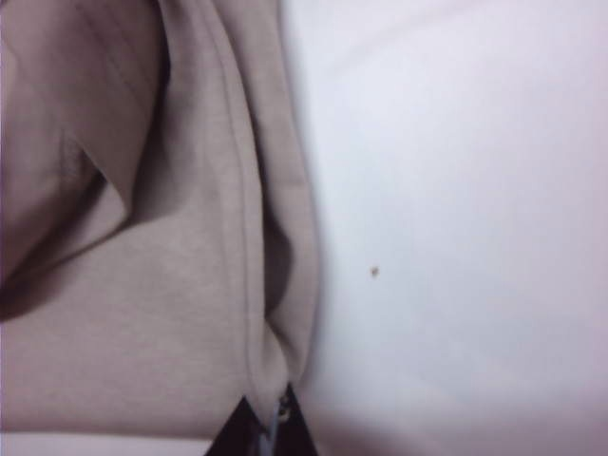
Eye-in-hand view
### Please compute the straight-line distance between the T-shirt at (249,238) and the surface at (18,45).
about 6.6 cm

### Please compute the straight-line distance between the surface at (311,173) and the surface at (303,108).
about 1.7 cm

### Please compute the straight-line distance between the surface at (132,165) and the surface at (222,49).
about 4.0 cm

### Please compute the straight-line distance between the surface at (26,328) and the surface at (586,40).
about 20.1 cm

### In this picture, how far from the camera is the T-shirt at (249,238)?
about 11.4 cm

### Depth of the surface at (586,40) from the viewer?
about 8.2 cm

